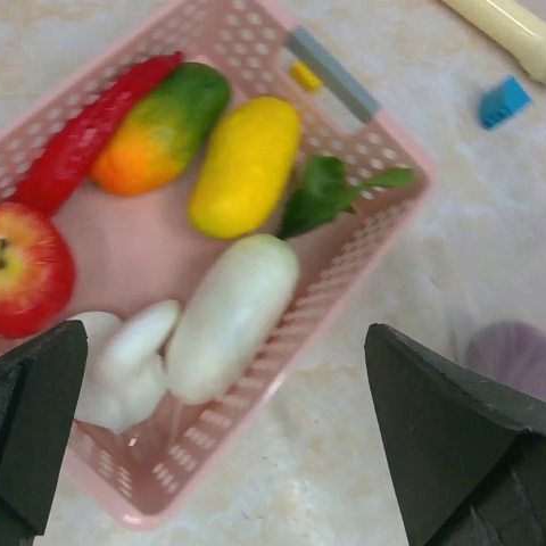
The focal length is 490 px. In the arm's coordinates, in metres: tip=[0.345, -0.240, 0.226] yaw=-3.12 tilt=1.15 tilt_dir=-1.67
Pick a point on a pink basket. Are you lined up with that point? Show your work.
Pink basket: pixel (138, 469)
Where the gripper would land if lowered straight down: (151, 374)
Offset right in the picture ≈ -0.004 m
Offset up in the picture ≈ -0.060 m
Picture right, in the arm's axes = (cos(yaw), sin(yaw)) = (cos(-3.12), sin(-3.12)) = (-1.000, -0.022)
Picture up, in the arm's axes = (-sin(yaw), cos(yaw)) = (0.022, -1.000)
Move = offset right · picture right + offset up · picture up = -0.004 · (-1.000, -0.022) + (-0.060) · (0.022, -1.000) = (0.003, 0.060) m
Target = tip + move = (0.345, -0.240) + (0.003, 0.060) = (0.348, -0.180) m
Length of the move = √(0.003² + 0.060²) = 0.060 m
Lined up (within 0.02 m)? 0.060 ≥ 0.02, so no
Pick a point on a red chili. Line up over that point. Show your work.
Red chili: pixel (61, 167)
Where the gripper would land if lowered straight down: (151, 374)
Offset right in the picture ≈ -0.063 m
Offset up in the picture ≈ 0.123 m
Picture right, in the arm's axes = (cos(yaw), sin(yaw)) = (cos(-3.12), sin(-3.12)) = (-1.000, -0.022)
Picture up, in the arm's axes = (-sin(yaw), cos(yaw)) = (0.022, -1.000)
Move = offset right · picture right + offset up · picture up = -0.063 · (-1.000, -0.022) + 0.123 · (0.022, -1.000) = (0.066, -0.122) m
Target = tip + move = (0.345, -0.240) + (0.066, -0.122) = (0.411, -0.362) m
Length of the move = √(0.066² + (-0.122)²) = 0.139 m
Lined up before the move (within 0.02 m)? 0.139 ≥ 0.02, so no
